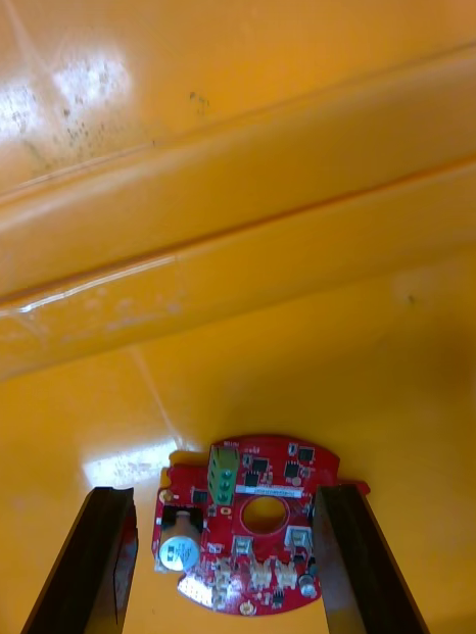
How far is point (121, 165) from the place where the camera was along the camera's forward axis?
0.122 metres

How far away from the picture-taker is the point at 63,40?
0.109 metres

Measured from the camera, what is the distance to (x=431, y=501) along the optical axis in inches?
7.23

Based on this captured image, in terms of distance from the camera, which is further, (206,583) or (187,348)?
(206,583)

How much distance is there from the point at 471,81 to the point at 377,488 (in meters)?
0.158

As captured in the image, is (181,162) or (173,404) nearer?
(181,162)

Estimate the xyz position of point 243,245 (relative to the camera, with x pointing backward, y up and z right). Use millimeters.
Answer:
(-69, 12, 1)

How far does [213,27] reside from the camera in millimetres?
110

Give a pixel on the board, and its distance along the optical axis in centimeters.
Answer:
[251,530], 17.3 centimeters

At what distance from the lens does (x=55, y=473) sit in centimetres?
16.7

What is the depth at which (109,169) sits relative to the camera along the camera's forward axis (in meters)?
0.122

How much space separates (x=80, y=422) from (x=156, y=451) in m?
0.033

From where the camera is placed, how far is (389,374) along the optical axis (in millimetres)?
157

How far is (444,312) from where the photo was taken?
148 mm

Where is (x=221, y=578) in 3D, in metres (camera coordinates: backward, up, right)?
(-0.175, -0.114, -0.007)

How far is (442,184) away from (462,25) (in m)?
0.082

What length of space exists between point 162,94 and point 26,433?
0.135 meters
